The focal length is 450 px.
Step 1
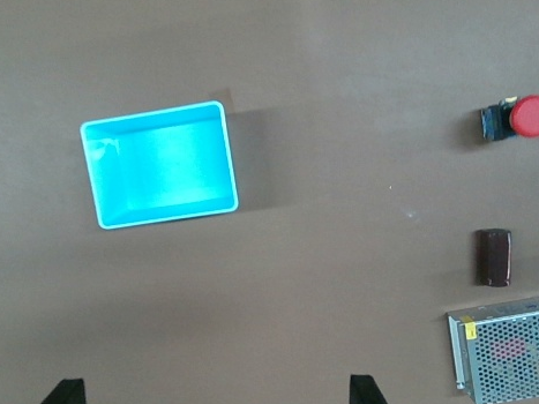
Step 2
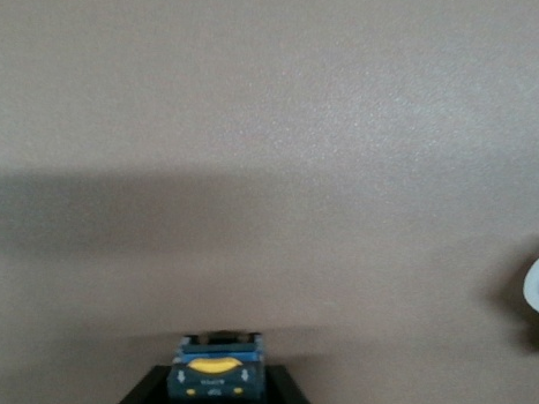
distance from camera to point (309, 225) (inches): 6.6
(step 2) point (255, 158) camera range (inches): 6.5
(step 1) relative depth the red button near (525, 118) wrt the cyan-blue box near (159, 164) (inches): -3.0
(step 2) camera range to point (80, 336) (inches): 6.4
